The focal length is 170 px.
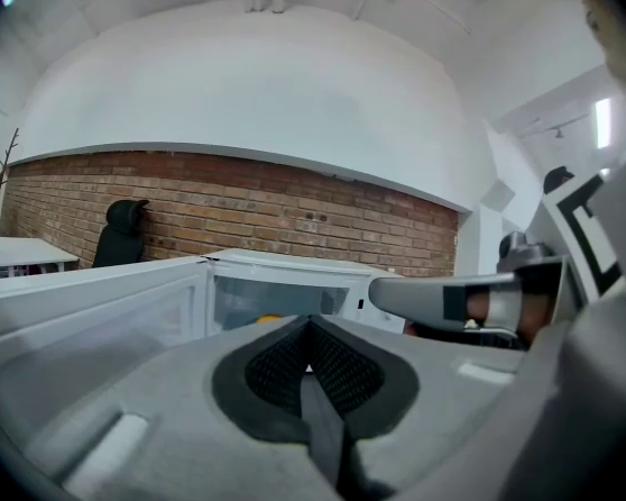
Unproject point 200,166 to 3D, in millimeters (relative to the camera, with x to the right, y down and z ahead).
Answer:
(-563, -407, 687)

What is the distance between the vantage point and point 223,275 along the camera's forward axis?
30.2 cm

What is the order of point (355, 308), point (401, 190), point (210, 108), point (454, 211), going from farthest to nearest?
point (454, 211) → point (401, 190) → point (210, 108) → point (355, 308)

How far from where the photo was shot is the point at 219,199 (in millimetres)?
724

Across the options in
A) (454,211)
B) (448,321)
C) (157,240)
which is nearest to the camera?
(448,321)

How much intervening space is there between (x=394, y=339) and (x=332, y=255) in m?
0.79

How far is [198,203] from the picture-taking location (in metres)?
0.70

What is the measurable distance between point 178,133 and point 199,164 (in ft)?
0.60

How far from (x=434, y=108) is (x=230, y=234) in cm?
158.8

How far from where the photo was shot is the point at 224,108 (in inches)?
22.36

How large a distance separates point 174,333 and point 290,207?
69.8cm

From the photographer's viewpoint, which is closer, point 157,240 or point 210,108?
point 210,108

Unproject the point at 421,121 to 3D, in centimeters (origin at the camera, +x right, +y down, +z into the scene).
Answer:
(69.9, -80.4, 79.5)

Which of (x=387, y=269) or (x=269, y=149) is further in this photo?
(x=387, y=269)

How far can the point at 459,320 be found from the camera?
0.07 m

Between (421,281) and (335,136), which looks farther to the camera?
(335,136)

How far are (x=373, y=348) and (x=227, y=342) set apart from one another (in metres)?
0.07

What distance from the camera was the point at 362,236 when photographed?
89.3 centimetres

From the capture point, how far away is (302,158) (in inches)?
26.55

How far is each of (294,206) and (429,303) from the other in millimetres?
775

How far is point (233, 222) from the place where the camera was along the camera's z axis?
74.8 centimetres

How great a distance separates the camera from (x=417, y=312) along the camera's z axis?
3.81 inches

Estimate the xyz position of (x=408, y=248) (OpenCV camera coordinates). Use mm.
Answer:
(591, -3, 967)
